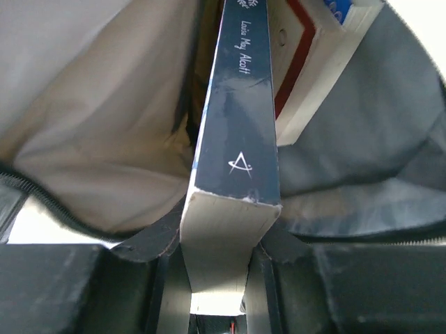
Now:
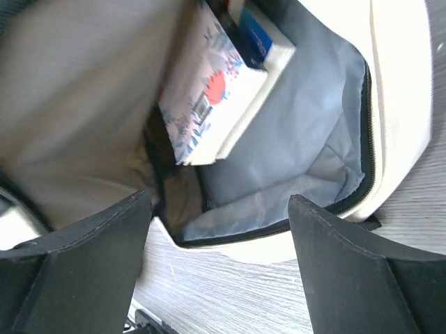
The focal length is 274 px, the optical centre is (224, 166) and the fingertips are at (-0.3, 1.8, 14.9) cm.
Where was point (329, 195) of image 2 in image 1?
[434, 209]
